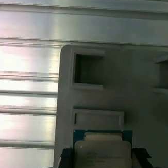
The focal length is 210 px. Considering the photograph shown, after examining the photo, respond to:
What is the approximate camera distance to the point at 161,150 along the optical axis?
0.779 feet

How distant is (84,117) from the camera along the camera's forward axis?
0.733 feet

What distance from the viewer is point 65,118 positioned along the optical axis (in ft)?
0.768

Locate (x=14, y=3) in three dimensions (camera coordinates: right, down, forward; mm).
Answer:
(-81, -94, 236)

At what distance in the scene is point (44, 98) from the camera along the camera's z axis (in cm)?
24.0

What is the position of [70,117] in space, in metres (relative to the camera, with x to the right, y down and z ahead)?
(-0.014, 0.036, 0.227)

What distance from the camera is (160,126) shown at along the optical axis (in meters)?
0.236

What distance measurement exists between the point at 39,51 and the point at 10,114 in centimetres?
8.1

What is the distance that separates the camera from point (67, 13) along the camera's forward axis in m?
0.238

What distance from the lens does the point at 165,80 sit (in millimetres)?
233

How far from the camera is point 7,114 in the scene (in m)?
0.241

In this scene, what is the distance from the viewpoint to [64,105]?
234 mm

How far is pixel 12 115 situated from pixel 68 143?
0.073 meters

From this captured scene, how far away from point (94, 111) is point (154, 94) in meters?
0.073

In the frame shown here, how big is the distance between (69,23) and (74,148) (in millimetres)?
146

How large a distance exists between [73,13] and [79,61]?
2.39 inches

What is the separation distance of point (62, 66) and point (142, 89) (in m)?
0.095

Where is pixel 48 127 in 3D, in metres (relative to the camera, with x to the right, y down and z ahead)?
(-0.041, 0.051, 0.241)
